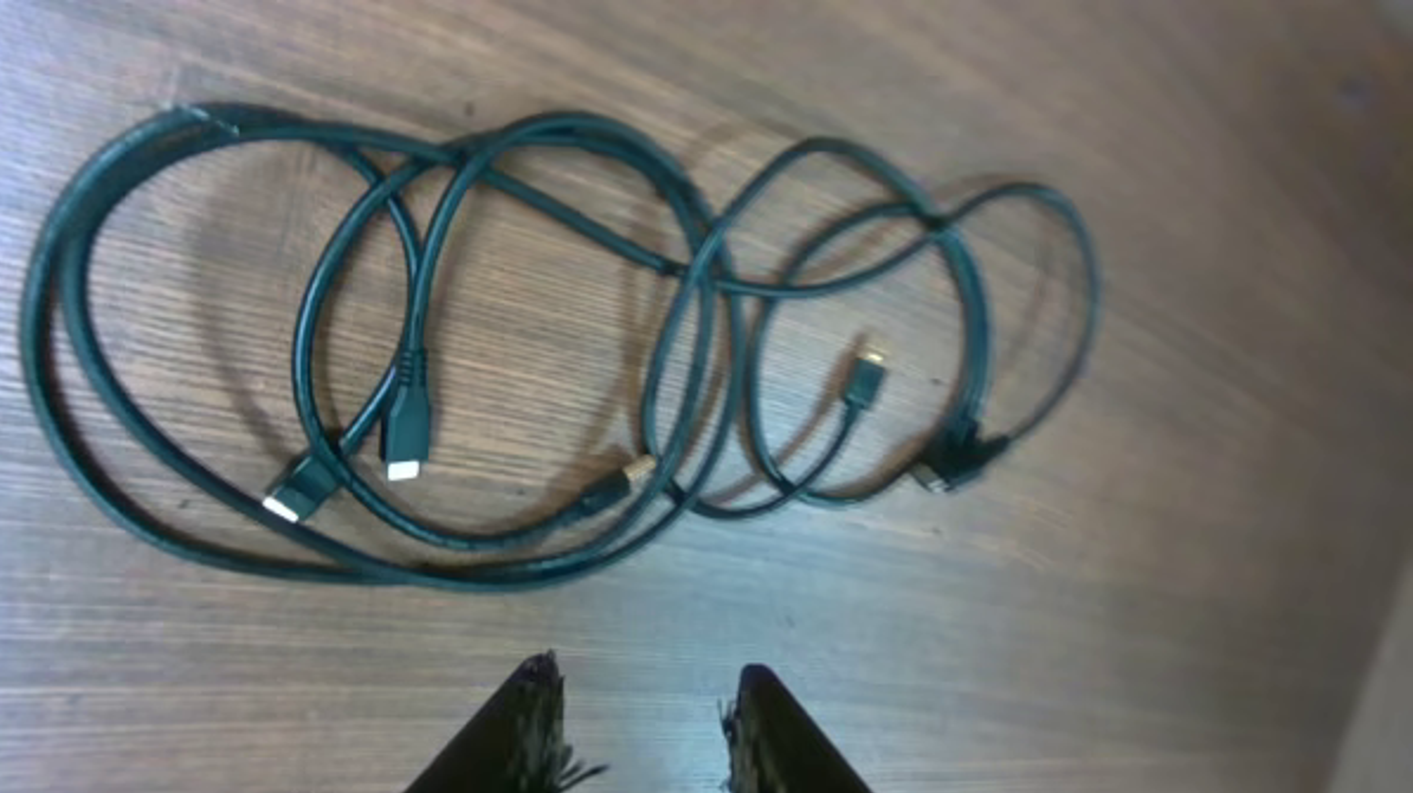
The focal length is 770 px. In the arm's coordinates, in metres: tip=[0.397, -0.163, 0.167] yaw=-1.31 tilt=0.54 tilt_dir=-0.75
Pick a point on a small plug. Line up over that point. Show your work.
Small plug: pixel (869, 370)
Spot straight below the gripper: (410, 445)
Offset right in the picture ~ 0.196 m
Offset up in the picture ~ 0.016 m
Picture right, in the arm's axes = (cos(yaw), sin(yaw)) = (cos(-1.31), sin(-1.31)) = (0.258, -0.966)
Picture up, in the arm's axes = (-sin(yaw), cos(yaw)) = (0.966, 0.258)
Move = offset right * picture right + offset up * picture up = 0.196 * (0.258, -0.966) + 0.016 * (0.966, 0.258) = (0.066, -0.185) m
Target = tip + move = (0.397, -0.163) + (0.066, -0.185) = (0.463, -0.348) m
Distance to move = sqrt(0.066**2 + (-0.185)**2) = 0.196 m
Lined up already (within 0.02 m)? 0.196 >= 0.02, so no
